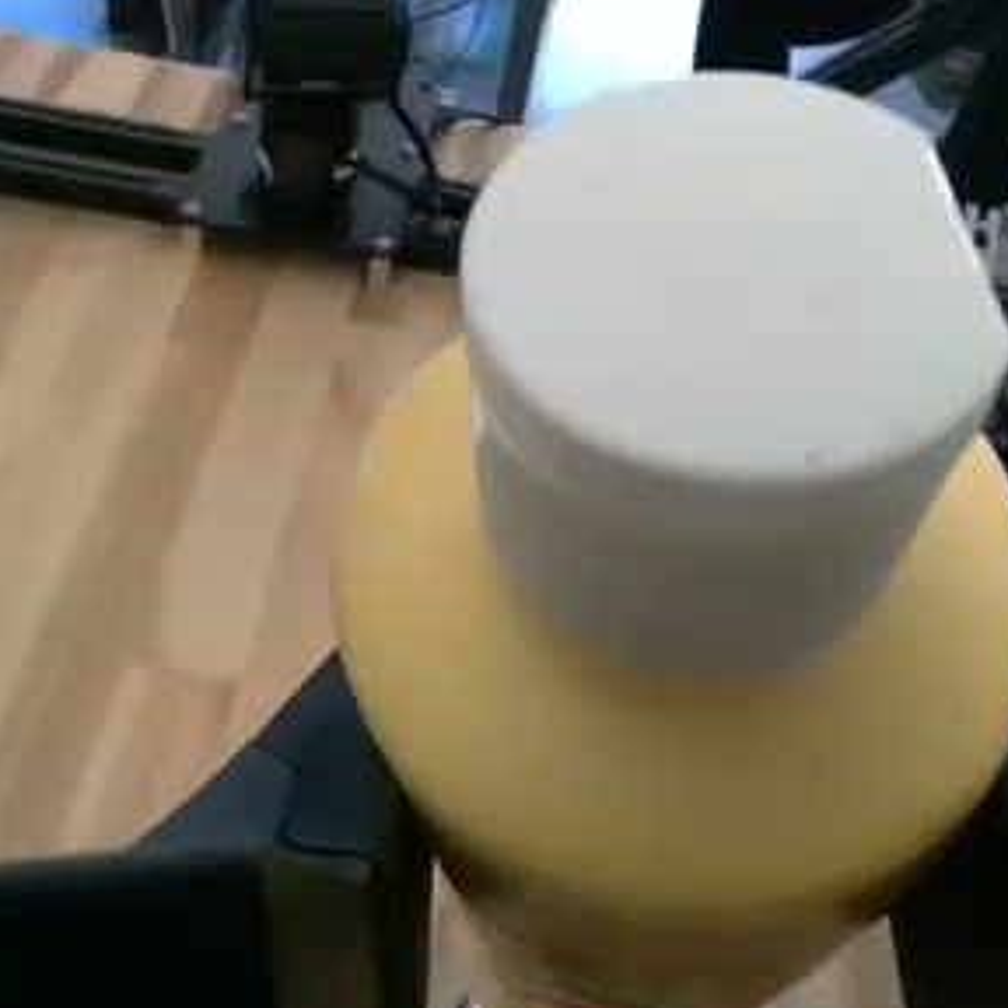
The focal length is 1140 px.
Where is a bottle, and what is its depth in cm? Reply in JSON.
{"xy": [691, 586], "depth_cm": 5.7}
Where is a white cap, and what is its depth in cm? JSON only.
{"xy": [740, 334], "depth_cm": 5.3}
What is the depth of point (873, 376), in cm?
5.2
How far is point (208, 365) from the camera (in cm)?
58.2
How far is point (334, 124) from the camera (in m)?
0.628
